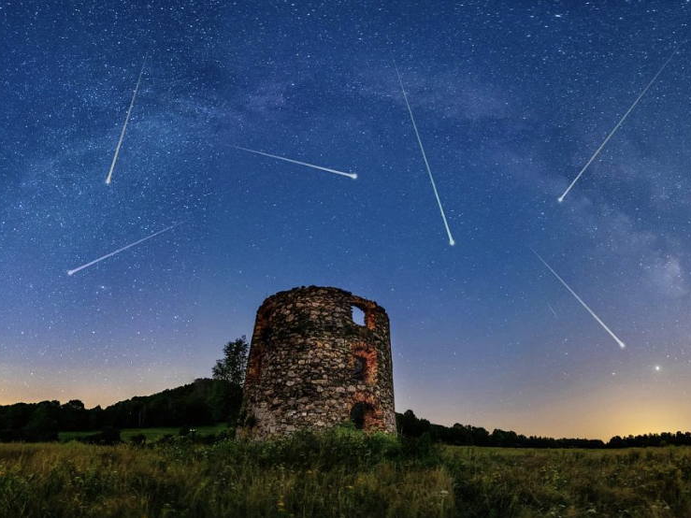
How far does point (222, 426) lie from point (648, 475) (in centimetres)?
4300

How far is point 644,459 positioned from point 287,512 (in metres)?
11.1

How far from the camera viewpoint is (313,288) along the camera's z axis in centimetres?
1632

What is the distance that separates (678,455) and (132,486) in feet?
42.7

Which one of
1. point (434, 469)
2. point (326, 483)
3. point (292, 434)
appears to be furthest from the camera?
point (292, 434)

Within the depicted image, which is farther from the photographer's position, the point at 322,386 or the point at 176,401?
the point at 176,401

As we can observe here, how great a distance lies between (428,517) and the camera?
440 cm

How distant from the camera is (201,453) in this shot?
8.83m

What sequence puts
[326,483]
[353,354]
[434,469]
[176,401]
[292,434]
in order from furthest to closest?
[176,401]
[353,354]
[292,434]
[434,469]
[326,483]

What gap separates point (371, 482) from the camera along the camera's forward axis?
5.56 metres

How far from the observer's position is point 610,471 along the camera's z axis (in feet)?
27.5

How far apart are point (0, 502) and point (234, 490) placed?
2.57 m

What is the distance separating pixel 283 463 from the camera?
747 cm

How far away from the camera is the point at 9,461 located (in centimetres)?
785

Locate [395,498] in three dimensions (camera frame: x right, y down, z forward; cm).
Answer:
(63, 305, 488)

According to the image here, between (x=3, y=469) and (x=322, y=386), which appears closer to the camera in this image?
(x=3, y=469)

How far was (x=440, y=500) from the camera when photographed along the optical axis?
497cm

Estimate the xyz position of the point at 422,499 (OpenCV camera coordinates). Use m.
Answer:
(0.98, 3.10, 4.94)

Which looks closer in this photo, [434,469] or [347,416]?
[434,469]

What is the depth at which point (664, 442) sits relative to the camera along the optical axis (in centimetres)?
2482

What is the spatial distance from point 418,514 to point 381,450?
5.88m

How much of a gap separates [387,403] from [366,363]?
6.39 feet

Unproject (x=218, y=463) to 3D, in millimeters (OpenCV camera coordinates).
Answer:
(-2382, 3889, 7327)
